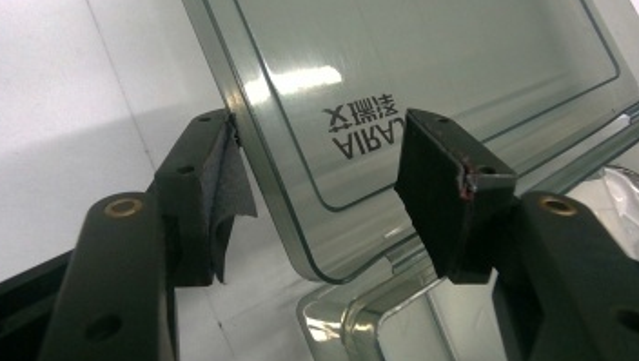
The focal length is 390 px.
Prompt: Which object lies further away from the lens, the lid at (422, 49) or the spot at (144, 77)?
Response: lid at (422, 49)

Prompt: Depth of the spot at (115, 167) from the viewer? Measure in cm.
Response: 10.2

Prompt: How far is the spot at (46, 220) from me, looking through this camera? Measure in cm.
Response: 9.3

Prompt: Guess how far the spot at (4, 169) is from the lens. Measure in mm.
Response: 91

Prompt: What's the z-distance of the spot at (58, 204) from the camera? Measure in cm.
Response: 9.5

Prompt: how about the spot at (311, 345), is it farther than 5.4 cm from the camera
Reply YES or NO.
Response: YES

